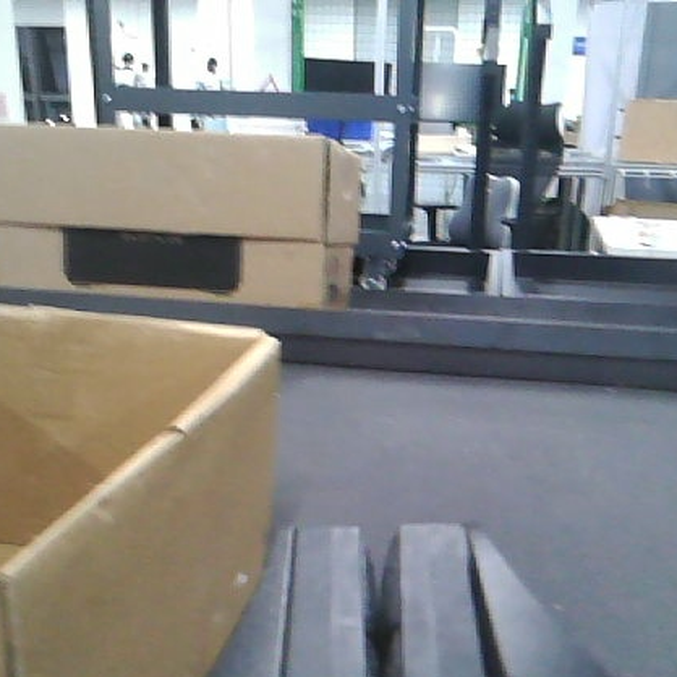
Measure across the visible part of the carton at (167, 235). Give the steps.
Actual span ~ 21.2 cm
Edge pixels: (165, 296), (172, 132)
Apparent span = sqrt((172 - 165)**2 + (296 - 132)**2) = 164 px
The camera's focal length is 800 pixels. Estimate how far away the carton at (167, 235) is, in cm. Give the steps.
Distance from the camera = focal length * actual span / apparent span = 800 * 21.2 / 164 = 103.4 cm
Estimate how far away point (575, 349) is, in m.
0.986
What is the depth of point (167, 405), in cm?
57.7
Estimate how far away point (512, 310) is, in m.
1.224
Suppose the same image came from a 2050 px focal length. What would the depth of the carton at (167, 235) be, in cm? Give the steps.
Distance from the camera = focal length * actual span / apparent span = 2050 * 21.2 / 164 = 265.0 cm
